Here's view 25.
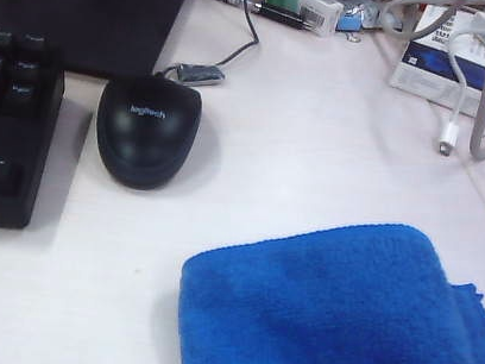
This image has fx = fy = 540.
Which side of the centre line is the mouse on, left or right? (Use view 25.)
left
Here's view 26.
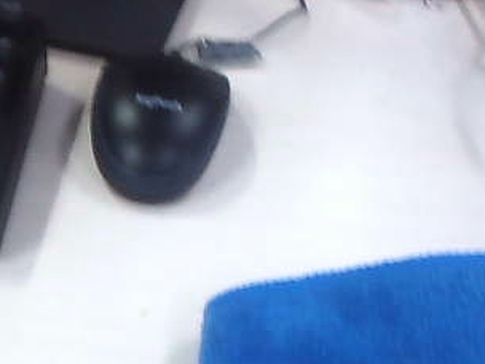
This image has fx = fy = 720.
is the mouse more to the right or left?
left
